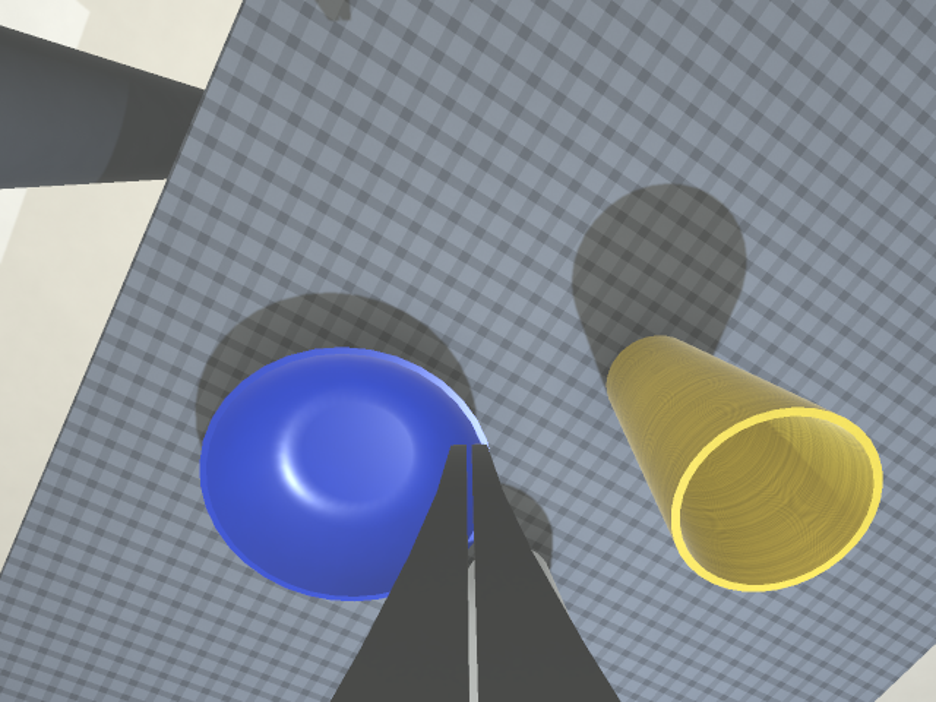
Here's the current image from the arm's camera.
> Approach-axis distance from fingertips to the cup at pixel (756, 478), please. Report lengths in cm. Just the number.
10.5
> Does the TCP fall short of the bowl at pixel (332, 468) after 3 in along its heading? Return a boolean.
true
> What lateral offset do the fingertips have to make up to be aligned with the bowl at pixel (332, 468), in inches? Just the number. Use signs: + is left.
2.7
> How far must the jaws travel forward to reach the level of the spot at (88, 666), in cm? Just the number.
15.2
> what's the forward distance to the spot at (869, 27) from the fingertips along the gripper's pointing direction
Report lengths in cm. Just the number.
17.7
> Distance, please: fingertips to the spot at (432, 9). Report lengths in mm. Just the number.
202
